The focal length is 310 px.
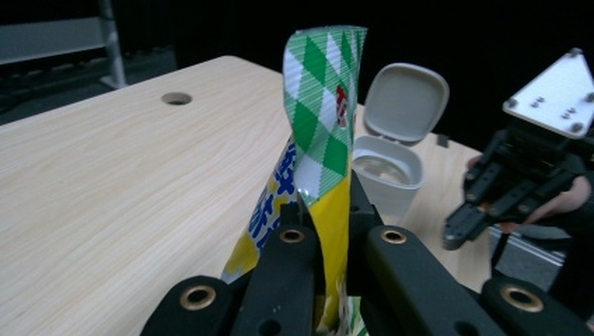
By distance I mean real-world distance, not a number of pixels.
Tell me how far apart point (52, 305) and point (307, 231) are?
26.4cm

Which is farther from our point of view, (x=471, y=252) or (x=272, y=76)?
(x=272, y=76)

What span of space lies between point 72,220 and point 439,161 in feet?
1.687

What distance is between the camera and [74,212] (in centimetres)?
30.3

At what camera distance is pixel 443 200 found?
433 millimetres

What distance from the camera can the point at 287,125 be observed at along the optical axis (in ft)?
1.688

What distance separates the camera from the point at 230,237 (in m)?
0.315

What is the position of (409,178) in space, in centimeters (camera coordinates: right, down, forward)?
(11.5, 1.1, 31.1)

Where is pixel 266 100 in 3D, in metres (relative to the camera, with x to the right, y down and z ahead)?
(-0.057, -0.127, 0.568)

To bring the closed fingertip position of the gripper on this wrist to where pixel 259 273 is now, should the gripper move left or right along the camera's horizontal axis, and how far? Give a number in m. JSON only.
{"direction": "left", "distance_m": 0.017}

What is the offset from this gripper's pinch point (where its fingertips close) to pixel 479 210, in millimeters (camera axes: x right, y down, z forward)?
(148, 29, 148)

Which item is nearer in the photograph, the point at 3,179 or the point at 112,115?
the point at 3,179

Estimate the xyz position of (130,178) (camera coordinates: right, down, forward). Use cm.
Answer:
(-19.4, 1.2, 35.4)

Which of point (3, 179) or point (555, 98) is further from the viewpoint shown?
point (3, 179)

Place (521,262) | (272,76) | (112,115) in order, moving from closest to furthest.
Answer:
(112,115) < (272,76) < (521,262)

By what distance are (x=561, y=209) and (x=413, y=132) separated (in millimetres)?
158

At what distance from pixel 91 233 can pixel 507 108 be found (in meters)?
0.382

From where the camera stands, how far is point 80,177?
0.340m

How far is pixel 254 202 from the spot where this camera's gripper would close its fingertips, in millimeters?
257

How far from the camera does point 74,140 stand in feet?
1.270

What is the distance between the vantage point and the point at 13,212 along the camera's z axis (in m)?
0.290

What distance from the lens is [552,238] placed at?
139.9 centimetres

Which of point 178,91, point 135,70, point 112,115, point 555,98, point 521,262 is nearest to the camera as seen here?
point 555,98

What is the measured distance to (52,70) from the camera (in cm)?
184.8

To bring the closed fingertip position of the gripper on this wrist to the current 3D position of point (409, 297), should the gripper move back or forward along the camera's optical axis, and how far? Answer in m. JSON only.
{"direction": "back", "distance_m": 0.059}

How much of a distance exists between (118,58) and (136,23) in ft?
1.902

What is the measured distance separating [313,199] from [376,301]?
3.0cm
